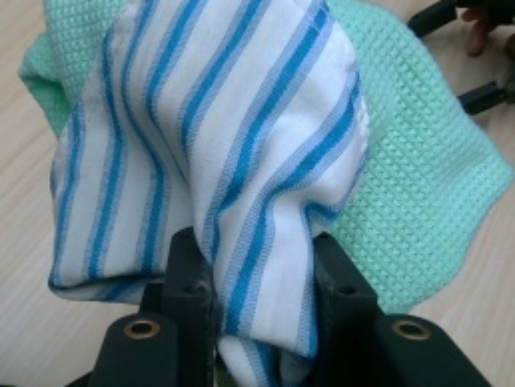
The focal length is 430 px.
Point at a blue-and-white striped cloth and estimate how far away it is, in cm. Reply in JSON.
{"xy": [212, 142], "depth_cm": 8.3}
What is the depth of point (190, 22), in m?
0.086
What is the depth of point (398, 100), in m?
0.099
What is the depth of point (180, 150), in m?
0.089
